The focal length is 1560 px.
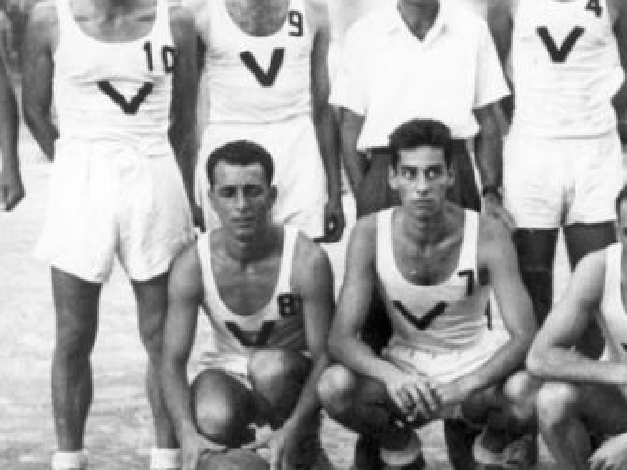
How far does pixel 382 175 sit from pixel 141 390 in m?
2.02

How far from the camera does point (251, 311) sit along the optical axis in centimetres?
526

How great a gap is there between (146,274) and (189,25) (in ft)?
2.87

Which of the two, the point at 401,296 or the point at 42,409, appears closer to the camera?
the point at 401,296

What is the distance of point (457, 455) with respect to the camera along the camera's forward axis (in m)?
5.59

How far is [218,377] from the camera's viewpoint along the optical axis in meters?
5.25

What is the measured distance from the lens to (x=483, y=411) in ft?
17.2

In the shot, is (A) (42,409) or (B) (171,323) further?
(A) (42,409)

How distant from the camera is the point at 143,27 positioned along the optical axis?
5266 mm

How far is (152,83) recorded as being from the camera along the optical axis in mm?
5252

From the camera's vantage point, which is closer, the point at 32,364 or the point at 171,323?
the point at 171,323

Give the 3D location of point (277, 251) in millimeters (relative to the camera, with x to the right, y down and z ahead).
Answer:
(-119, 56, 5249)

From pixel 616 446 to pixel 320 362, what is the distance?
3.31 feet

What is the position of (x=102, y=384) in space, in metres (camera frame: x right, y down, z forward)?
(-0.97, 0.69, 7.19)

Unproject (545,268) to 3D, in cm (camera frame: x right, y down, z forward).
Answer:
(84, 12, 566)

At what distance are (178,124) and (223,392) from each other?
101 centimetres

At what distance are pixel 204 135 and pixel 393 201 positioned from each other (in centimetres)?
72

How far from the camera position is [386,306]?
5.35 meters

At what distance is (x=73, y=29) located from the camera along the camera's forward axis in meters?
5.21

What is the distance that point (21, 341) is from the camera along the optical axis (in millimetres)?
8112

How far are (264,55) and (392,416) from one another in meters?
1.34
